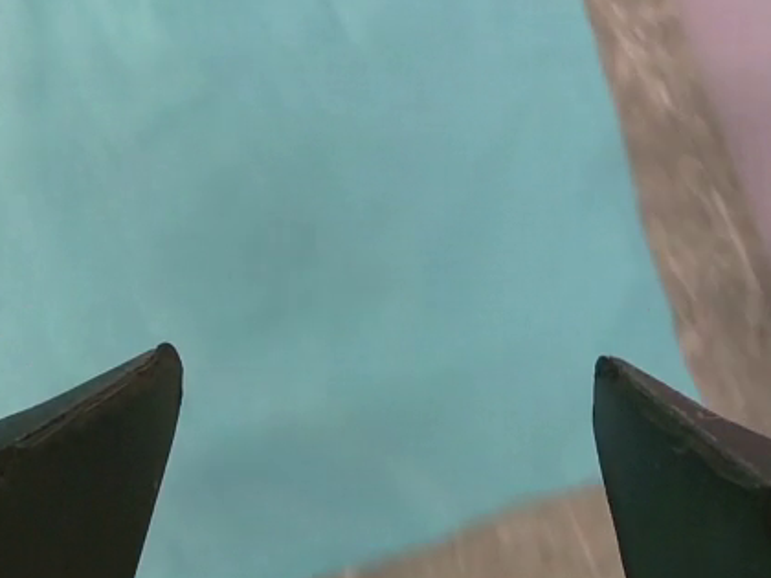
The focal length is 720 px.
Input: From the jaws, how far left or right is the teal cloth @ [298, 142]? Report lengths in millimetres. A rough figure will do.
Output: 71 mm left
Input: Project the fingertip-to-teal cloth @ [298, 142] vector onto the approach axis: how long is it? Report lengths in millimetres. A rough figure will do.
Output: 283 mm
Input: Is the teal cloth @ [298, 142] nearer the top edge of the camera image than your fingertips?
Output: yes
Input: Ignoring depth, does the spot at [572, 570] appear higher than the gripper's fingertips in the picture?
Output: no
